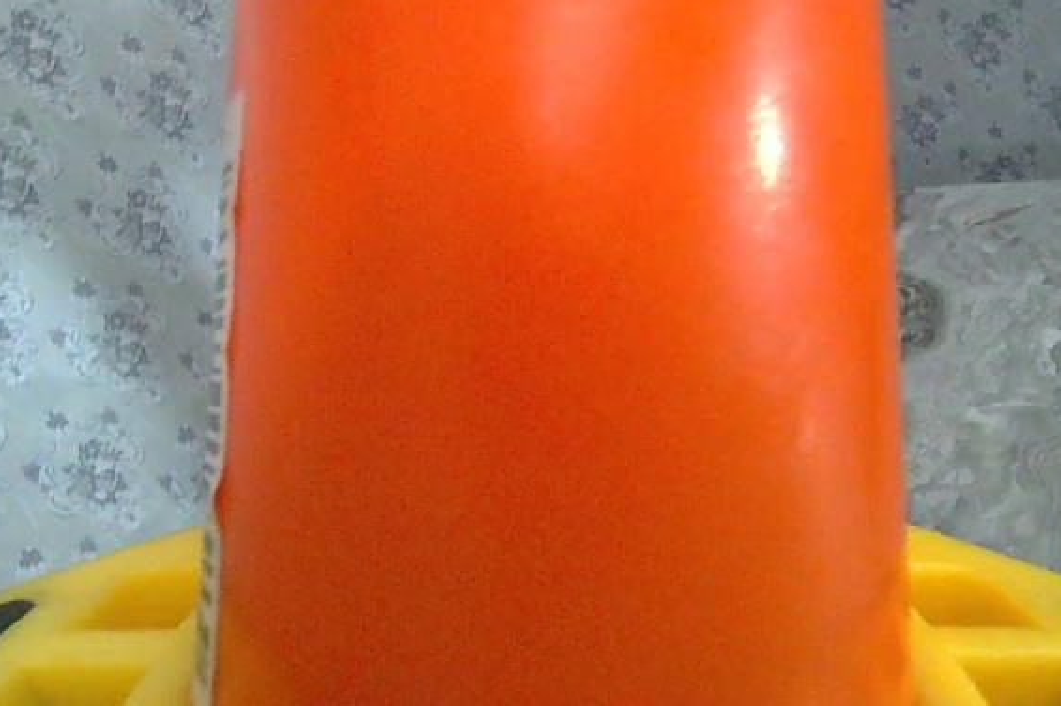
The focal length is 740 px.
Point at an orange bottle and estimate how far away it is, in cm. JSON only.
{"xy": [562, 438], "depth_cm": 4.7}
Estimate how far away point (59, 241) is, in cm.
48.4
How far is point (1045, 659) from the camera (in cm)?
5.6
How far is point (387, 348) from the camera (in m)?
0.047
